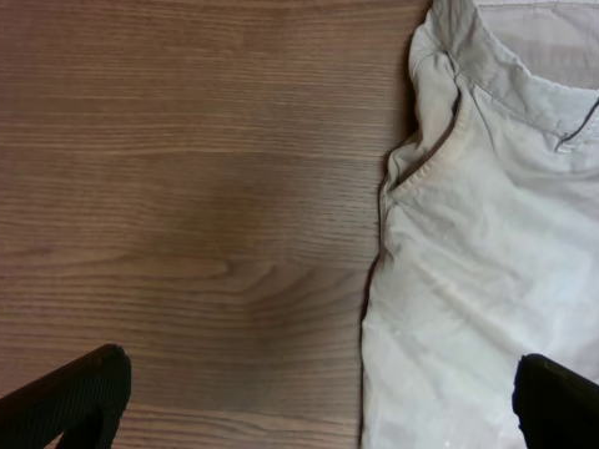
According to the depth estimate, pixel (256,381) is 0.332m from the camera.
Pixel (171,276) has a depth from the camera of 0.337m.
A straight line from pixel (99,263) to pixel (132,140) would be 0.105m long.
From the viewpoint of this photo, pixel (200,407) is 0.334m away.
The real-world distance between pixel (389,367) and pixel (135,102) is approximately 0.300m.
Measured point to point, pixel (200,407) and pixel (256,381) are 0.051m apart.
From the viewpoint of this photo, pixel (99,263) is 0.341m away.
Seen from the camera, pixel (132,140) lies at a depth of 0.340m.
